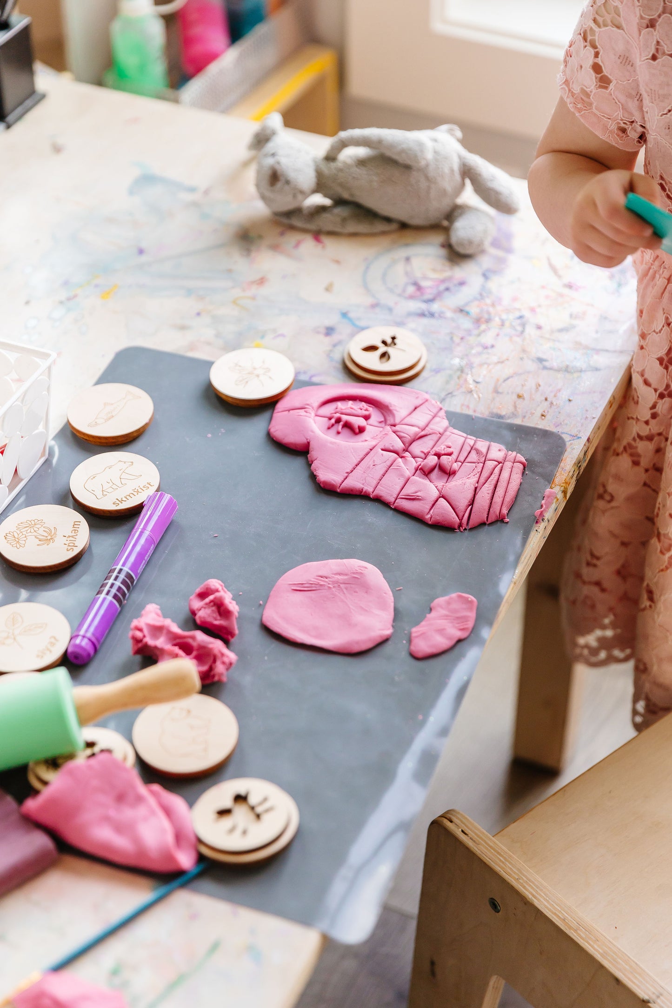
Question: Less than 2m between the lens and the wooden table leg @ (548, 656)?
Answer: yes

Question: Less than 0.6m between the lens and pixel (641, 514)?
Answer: no

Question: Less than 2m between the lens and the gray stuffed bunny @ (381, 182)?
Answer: yes

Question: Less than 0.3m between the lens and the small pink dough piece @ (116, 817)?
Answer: no

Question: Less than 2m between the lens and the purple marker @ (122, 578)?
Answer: yes

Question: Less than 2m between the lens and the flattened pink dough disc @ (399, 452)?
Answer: yes

